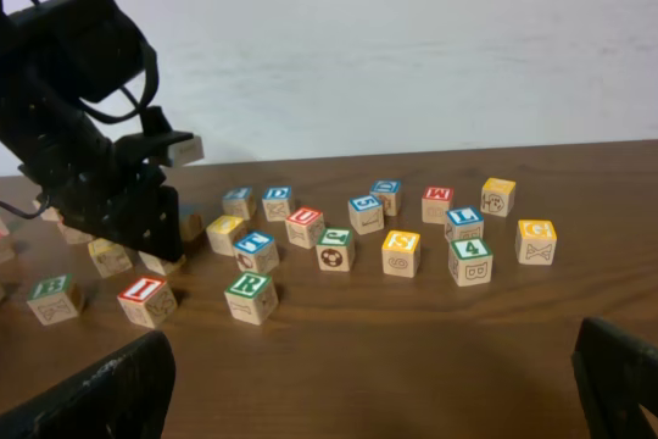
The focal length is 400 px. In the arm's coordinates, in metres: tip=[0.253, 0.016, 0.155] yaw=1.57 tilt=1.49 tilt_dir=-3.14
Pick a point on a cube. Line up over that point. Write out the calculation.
Cube: at (535, 237)
Spot straight below the gripper: below the image
Error right in the image ~ 0.142 m
Error up in the image ~ 0.236 m
Image right, in the arm's axes = (cos(yaw), sin(yaw)) = (cos(1.57), sin(1.57)) = (0.001, 1.000)
Image up, in the arm's axes = (-sin(yaw), cos(yaw)) = (-1.000, 0.001)
Move = error right * image right + error up * image up = 0.142 * (0.001, 1.000) + 0.236 * (-1.000, 0.001) = (-0.236, 0.142) m
Goal = tip + move = (0.253, 0.016) + (-0.236, 0.142) = (0.017, 0.158) m
Distance to move = sqrt((-0.236)**2 + 0.142**2) = 0.275 m
Lined up already (within 0.02 m)? 0.275 >= 0.02, so no
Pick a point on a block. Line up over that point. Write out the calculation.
Block: at (251, 294)
Spot straight below the gripper: below the image
Error right in the image ~ -0.104 m
Error up in the image ~ 0.182 m
Image right, in the arm's axes = (cos(yaw), sin(yaw)) = (cos(1.57), sin(1.57)) = (0.001, 1.000)
Image up, in the arm's axes = (-sin(yaw), cos(yaw)) = (-1.000, 0.001)
Move = error right * image right + error up * image up = -0.104 * (0.001, 1.000) + 0.182 * (-1.000, 0.001) = (-0.182, -0.104) m
Goal = tip + move = (0.253, 0.016) + (-0.182, -0.104) = (0.071, -0.088) m
Distance to move = sqrt((-0.182)**2 + (-0.104)**2) = 0.210 m
Lined up already (within 0.02 m)? 0.210 >= 0.02, so no
